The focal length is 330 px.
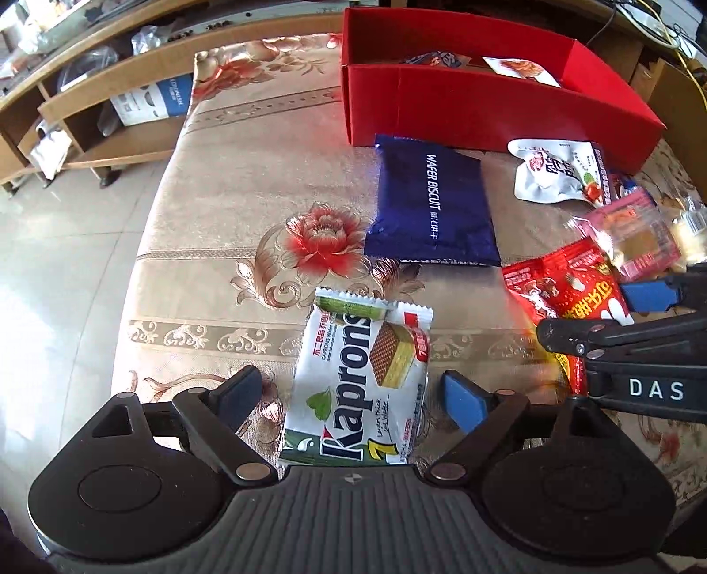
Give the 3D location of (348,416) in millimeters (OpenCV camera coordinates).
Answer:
(-1, 48, 128)

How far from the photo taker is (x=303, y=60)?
0.313 m

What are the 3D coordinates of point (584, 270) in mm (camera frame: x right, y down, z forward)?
(133, -15, 155)

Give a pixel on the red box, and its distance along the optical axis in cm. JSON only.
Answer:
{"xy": [486, 106], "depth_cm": 18.5}

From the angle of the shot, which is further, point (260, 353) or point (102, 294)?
point (102, 294)

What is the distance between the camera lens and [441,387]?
14.3cm

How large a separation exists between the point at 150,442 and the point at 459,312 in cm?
15.1

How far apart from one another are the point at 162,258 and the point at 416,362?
0.550 feet

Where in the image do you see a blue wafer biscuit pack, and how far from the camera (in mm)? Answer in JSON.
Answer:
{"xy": [431, 203], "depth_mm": 182}

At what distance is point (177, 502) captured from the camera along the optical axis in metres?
0.046

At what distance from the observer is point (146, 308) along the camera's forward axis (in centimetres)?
17.4

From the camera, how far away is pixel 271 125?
243 millimetres

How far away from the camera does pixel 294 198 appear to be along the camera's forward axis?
20.4cm

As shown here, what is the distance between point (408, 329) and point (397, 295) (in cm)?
3.0

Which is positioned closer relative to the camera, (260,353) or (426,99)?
(260,353)

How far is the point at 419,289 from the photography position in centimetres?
17.4

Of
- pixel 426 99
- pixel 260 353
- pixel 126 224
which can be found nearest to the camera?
pixel 260 353

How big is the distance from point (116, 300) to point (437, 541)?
630mm

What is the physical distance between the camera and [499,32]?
252 mm
